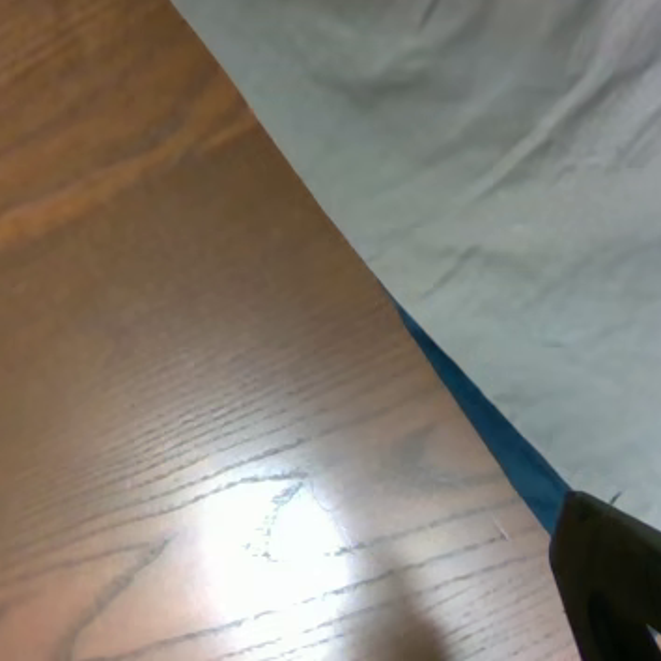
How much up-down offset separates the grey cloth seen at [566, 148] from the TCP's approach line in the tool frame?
1.1 in up
